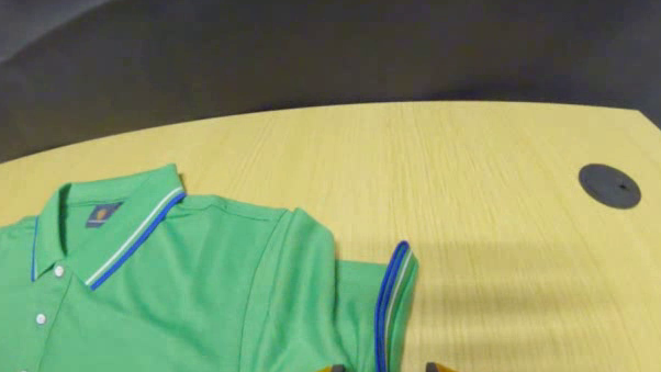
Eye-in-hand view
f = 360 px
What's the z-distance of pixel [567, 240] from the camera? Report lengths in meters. That's 0.176 meters.
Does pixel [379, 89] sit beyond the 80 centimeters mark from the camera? No.
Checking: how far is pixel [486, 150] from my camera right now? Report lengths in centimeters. Pixel [486, 150] sits about 26.0 centimeters away.
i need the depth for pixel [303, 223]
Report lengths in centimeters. Roughly 22.2 centimeters from the viewpoint.
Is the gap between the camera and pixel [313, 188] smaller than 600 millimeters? Yes.
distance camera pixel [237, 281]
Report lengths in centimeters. Approximately 18.5 centimeters.
